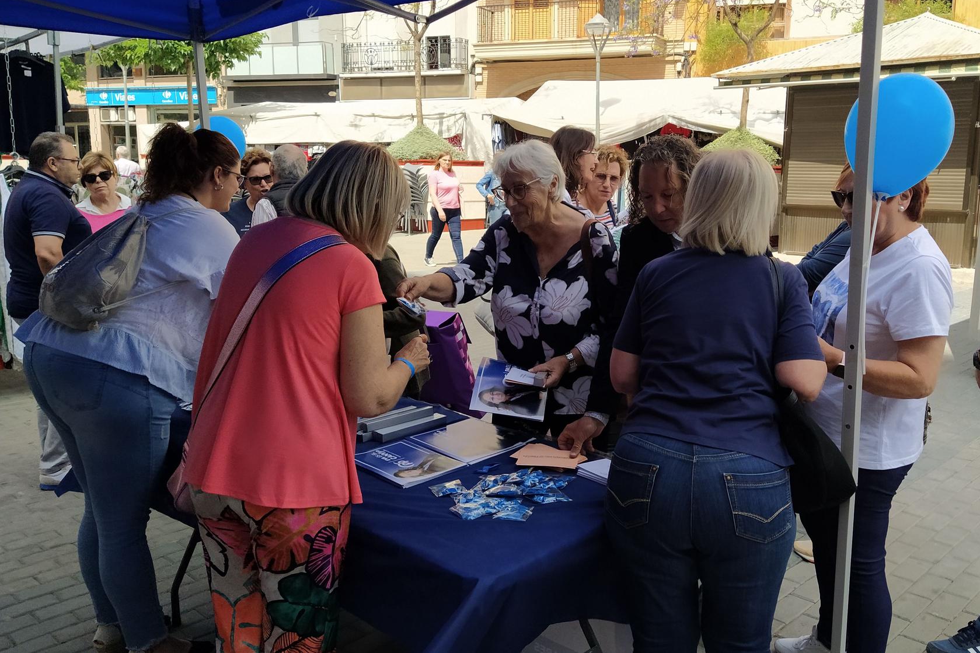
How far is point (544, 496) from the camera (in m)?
2.00
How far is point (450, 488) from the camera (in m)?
2.05
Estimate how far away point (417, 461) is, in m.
2.24
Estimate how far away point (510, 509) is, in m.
1.90
